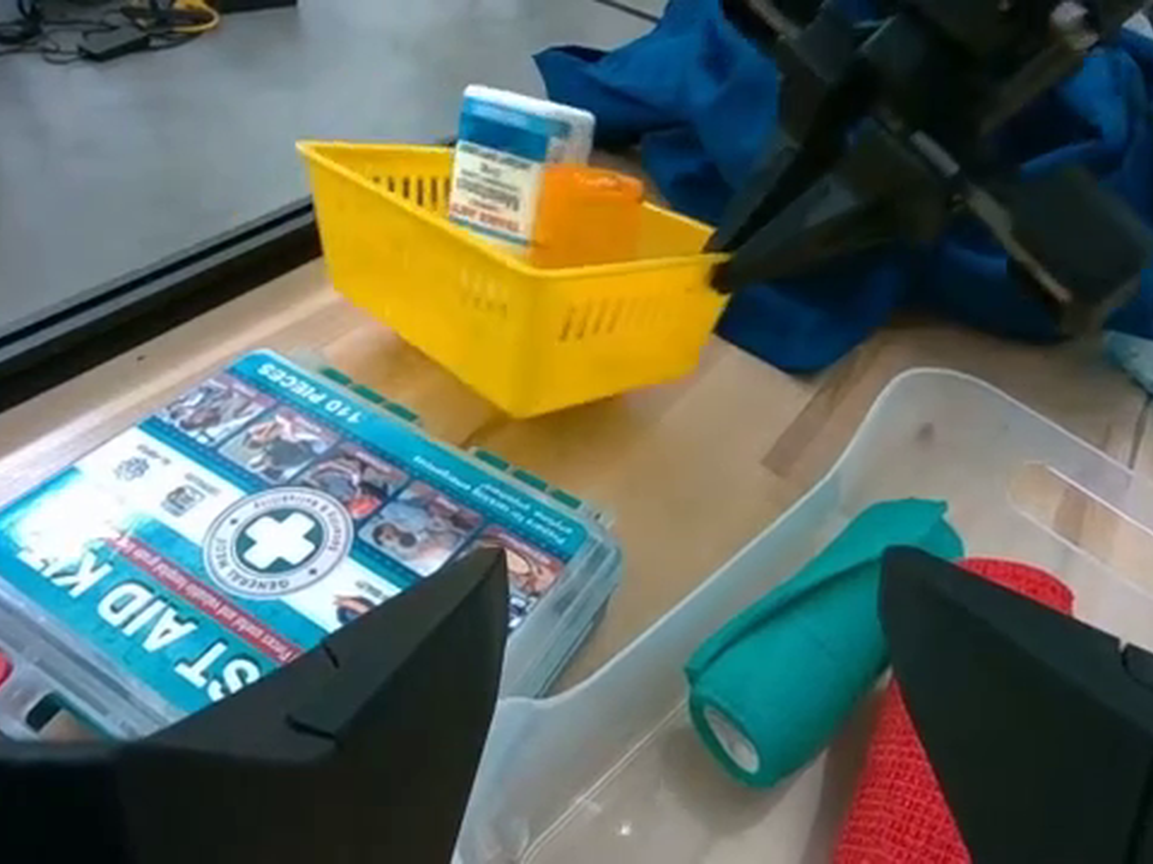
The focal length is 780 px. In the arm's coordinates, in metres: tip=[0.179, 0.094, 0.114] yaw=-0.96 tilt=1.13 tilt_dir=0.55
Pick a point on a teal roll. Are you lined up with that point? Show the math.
Teal roll: at (817, 661)
Where the gripper would land if it went straight down: (616, 857)
Offset right in the image ≈ 0.048 m
Offset up in the image ≈ 0.037 m
Image right, in the arm's axes = (cos(yaw), sin(yaw)) = (cos(-0.96), sin(-0.96)) = (0.574, -0.819)
Image up, in the arm's axes = (-sin(yaw), cos(yaw)) = (0.819, 0.574)
Move = offset right × image right + offset up × image up = 0.048 × (0.574, -0.819) + 0.037 × (0.819, 0.574) = (0.058, -0.018) m
Goal = tip + move = (0.179, 0.094) + (0.058, -0.018) = (0.237, 0.076) m
Length of the move = √(0.058² + (-0.018)²) = 0.061 m
Lined up (within 0.02 m)? 0.061 ≥ 0.02, so no
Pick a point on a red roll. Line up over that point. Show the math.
Red roll: at (897, 795)
Where the gripper would land if it went straight down: (616, 857)
Offset right in the image ≈ 0.067 m
Offset up in the image ≈ 0.008 m
Image right, in the arm's axes = (cos(yaw), sin(yaw)) = (cos(-0.96), sin(-0.96)) = (0.574, -0.819)
Image up, in the arm's axes = (-sin(yaw), cos(yaw)) = (0.819, 0.574)
Move = offset right × image right + offset up × image up = 0.067 × (0.574, -0.819) + 0.008 × (0.819, 0.574) = (0.045, -0.050) m
Goal = tip + move = (0.179, 0.094) + (0.045, -0.050) = (0.224, 0.044) m
Length of the move = √(0.045² + (-0.050)²) = 0.067 m
Lined up to begin with (within 0.02 m)? 0.067 ≥ 0.02, so no
